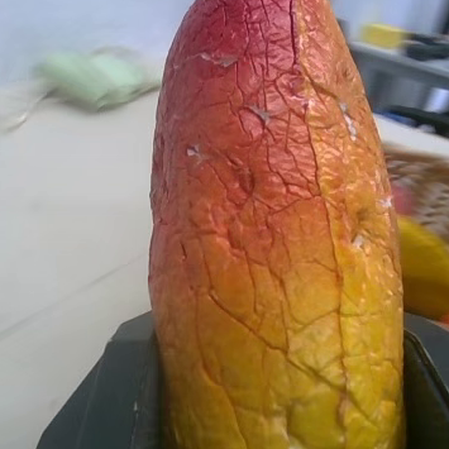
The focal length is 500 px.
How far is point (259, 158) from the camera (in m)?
0.071
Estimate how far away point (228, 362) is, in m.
0.064
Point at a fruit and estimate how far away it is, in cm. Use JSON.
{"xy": [278, 285], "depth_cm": 6.4}
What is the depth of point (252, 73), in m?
0.078
